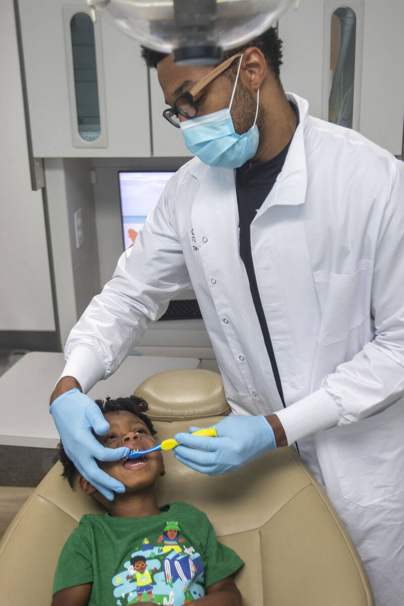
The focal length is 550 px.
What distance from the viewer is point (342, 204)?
1095mm

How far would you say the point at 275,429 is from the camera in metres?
1.11

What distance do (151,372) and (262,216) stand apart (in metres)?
1.00

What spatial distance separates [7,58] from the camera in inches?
72.9

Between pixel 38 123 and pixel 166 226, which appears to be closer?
pixel 166 226

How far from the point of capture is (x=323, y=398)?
1.09 meters

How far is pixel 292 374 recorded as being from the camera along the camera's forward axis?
120 centimetres

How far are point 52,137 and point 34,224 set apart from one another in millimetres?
349

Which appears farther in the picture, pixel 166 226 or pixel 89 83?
pixel 89 83

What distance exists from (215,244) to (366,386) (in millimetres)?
437

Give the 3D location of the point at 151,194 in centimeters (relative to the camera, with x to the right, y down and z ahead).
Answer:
(-21, -45, 231)

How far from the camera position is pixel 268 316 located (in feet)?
3.89

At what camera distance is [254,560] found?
1.15 m

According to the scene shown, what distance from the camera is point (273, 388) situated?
4.14 feet

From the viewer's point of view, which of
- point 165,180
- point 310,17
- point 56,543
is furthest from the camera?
point 165,180

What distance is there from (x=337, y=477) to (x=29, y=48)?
1575 millimetres

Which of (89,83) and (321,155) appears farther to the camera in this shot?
(89,83)

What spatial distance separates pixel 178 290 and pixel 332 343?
46cm

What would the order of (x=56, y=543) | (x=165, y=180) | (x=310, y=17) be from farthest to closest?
(x=165, y=180) > (x=310, y=17) > (x=56, y=543)

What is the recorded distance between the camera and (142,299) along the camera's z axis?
4.50ft

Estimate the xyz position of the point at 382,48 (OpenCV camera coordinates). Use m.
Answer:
(0.55, -0.77, 1.67)

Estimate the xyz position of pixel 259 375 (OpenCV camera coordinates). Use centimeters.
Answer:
(13, 17, 127)

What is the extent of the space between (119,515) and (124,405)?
259 millimetres
